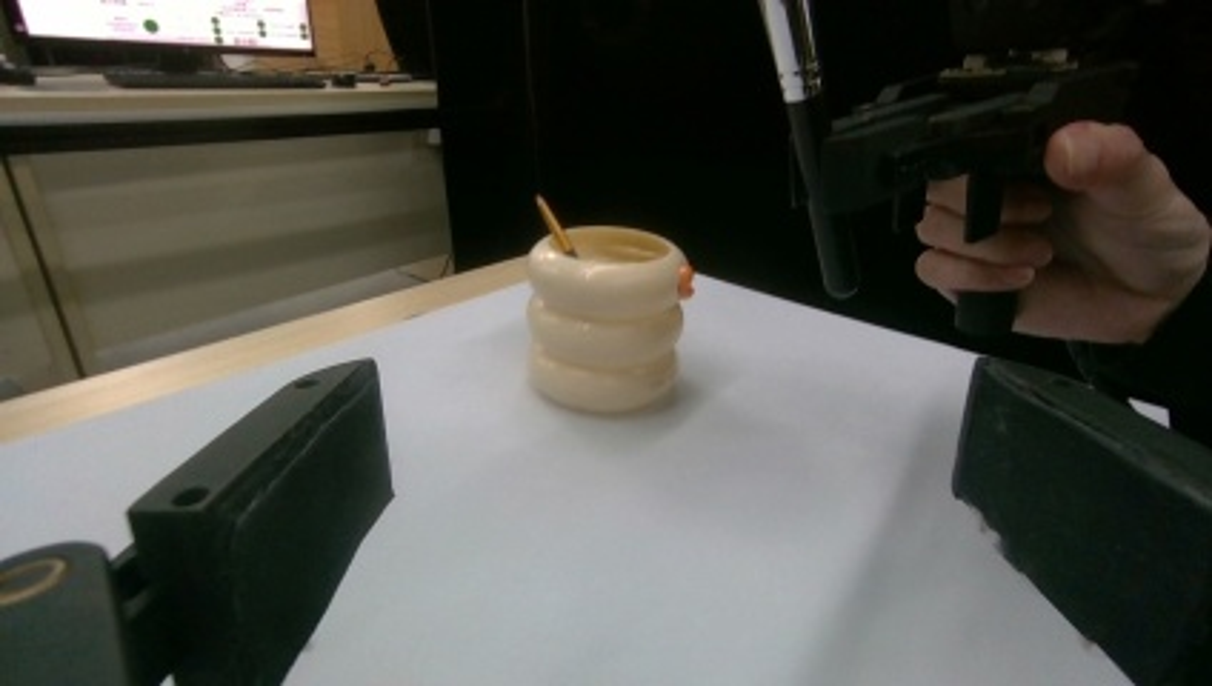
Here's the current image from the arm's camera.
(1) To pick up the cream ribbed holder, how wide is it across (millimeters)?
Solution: 94
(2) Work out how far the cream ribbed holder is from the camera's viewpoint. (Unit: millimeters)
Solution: 360
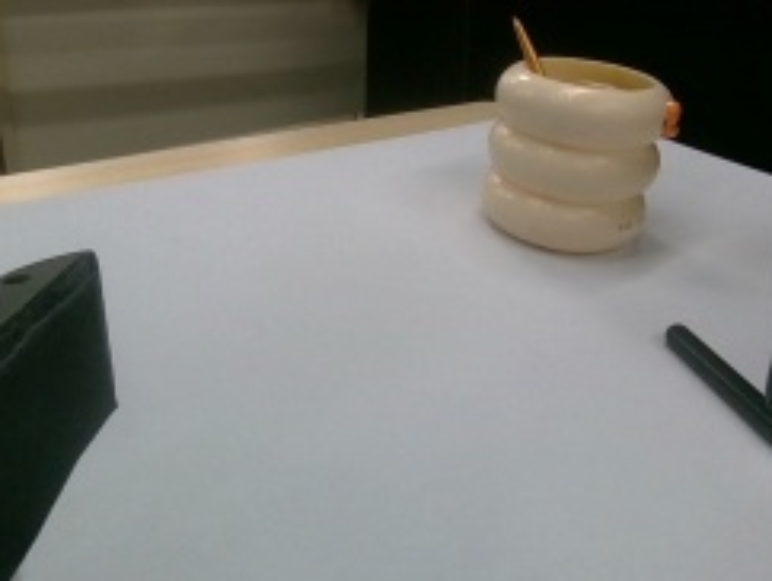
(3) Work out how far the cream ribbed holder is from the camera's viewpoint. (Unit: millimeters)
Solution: 377
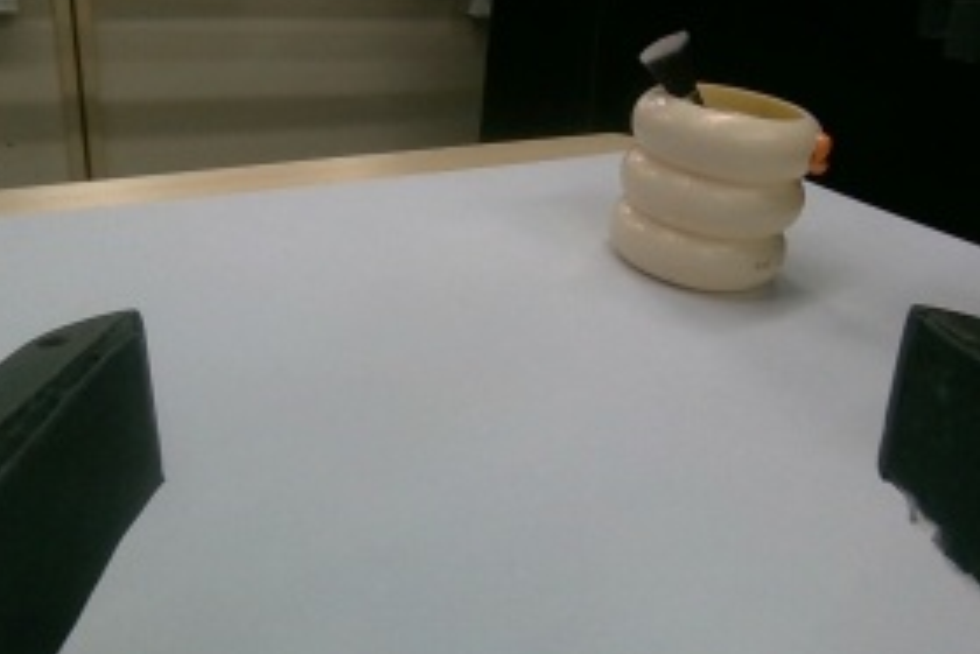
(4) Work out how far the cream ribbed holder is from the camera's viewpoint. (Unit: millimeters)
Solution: 387
